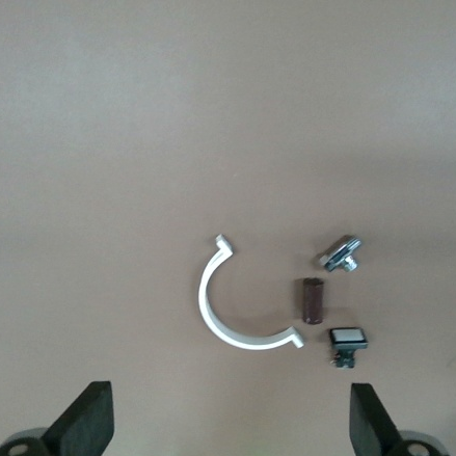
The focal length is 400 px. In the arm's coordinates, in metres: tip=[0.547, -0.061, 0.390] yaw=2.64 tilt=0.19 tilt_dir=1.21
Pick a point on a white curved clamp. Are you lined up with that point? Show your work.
White curved clamp: at (245, 342)
Where the gripper would land: (240, 219)
Gap right in the image ≈ 0.002 m
Gap up in the image ≈ -0.180 m
Image right, in the arm's axes = (cos(yaw), sin(yaw)) = (cos(2.64), sin(2.64)) = (-0.877, 0.481)
Image up, in the arm's axes = (-sin(yaw), cos(yaw)) = (-0.481, -0.877)
Move = gap right · image right + gap up · image up = 0.002 · (-0.877, 0.481) + (-0.180) · (-0.481, -0.877) = (0.085, 0.159) m
Target = tip + move = (0.547, -0.061) + (0.085, 0.159) = (0.632, 0.098) m
Length of the move = √(0.085² + 0.159²) = 0.180 m
Lined up (within 0.02 m)? 0.180 ≥ 0.02, so no
